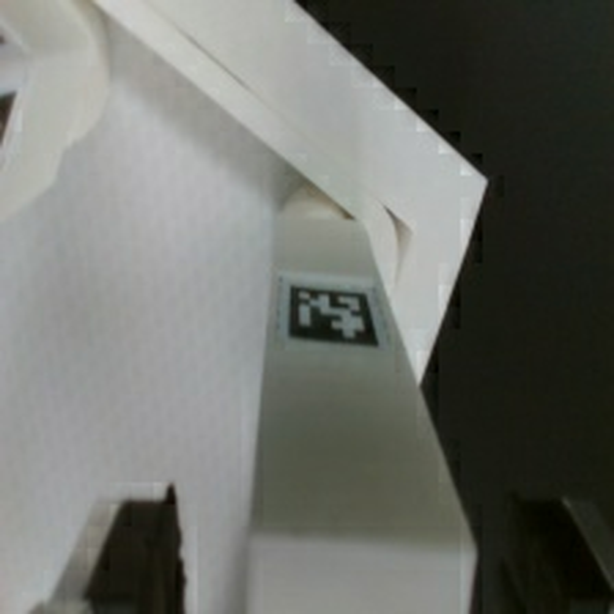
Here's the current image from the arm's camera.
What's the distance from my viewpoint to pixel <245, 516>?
approx. 20.8 centimetres
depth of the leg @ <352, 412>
approx. 7.7 centimetres
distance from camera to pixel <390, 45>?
approx. 17.4 centimetres
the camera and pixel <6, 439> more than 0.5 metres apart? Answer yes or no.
no
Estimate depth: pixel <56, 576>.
approx. 20.4 centimetres
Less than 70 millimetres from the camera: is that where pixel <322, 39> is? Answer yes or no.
no
